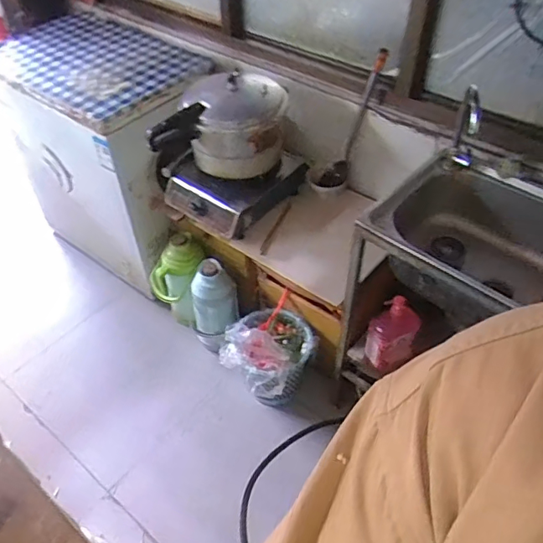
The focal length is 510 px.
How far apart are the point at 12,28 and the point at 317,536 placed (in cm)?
212.9

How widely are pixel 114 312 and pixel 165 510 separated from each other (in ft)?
2.64

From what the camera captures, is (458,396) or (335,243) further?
(335,243)

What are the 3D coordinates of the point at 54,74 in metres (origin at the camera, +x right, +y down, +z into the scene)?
(-0.711, -0.643, 1.672)

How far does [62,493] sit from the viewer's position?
1.52 meters

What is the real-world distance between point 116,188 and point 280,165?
1.755 ft

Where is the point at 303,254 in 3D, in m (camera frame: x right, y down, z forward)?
(0.103, -0.055, 1.636)

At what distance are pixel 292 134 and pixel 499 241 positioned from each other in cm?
73.2

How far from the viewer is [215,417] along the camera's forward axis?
6.101 ft

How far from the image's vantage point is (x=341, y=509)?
0.951ft

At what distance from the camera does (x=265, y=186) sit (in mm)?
1680

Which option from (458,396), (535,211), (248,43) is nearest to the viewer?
(458,396)

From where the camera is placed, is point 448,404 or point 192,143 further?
point 192,143

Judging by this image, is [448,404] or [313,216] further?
[313,216]

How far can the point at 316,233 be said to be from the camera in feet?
5.54

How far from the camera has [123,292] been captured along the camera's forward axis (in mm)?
2265

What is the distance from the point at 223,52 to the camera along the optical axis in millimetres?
1788

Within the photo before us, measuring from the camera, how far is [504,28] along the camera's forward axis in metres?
1.30

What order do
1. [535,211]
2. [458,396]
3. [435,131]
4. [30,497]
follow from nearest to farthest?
[458,396], [30,497], [535,211], [435,131]

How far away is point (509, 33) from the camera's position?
1.32m

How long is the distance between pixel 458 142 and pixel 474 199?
189 mm

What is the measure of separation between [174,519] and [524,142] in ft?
4.88

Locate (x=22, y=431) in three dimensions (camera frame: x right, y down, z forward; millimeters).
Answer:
(-780, 499, 1599)
